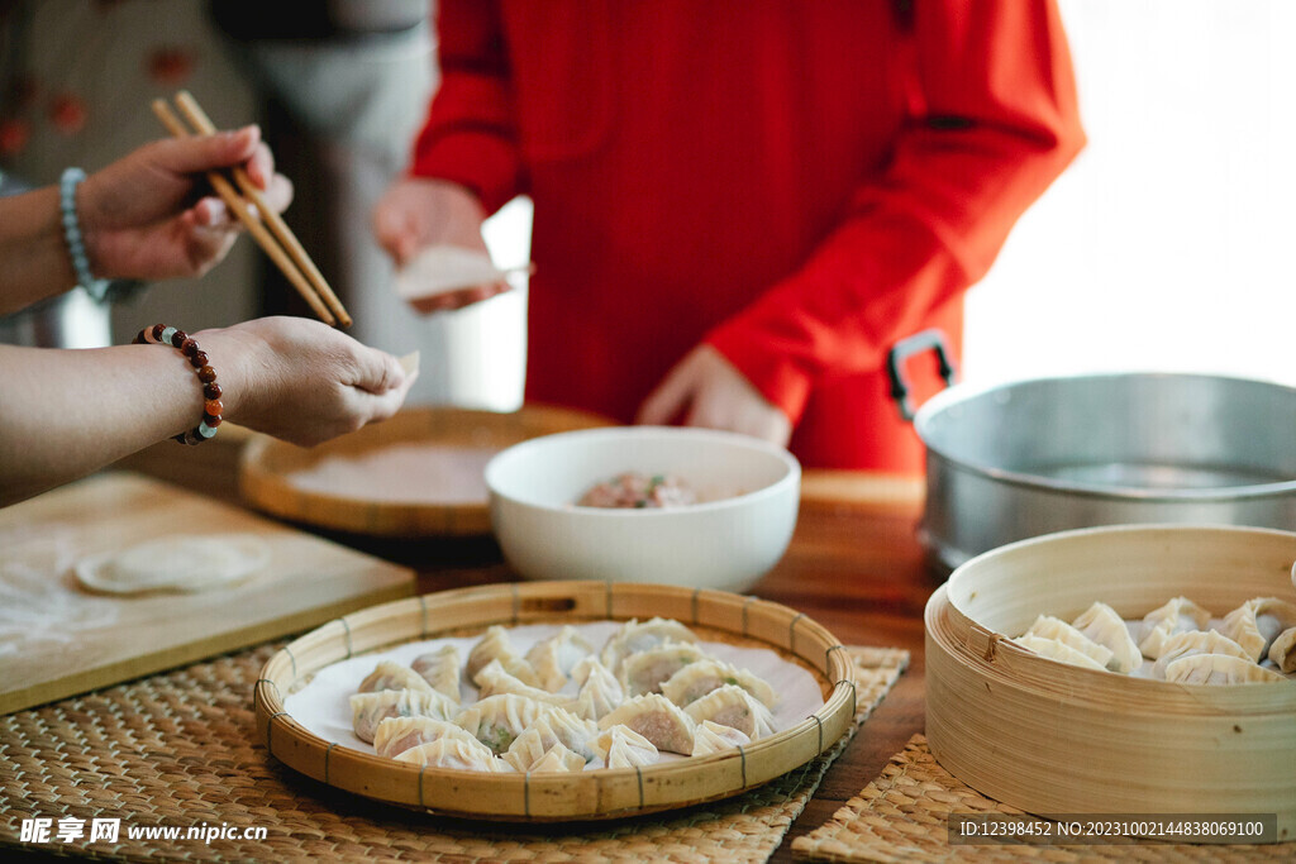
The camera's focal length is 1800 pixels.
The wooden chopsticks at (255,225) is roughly 0.017 m across.
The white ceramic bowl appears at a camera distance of 1.020 m.
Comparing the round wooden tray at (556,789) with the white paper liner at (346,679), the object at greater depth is the white paper liner.
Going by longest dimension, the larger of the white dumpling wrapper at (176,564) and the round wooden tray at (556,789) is the round wooden tray.
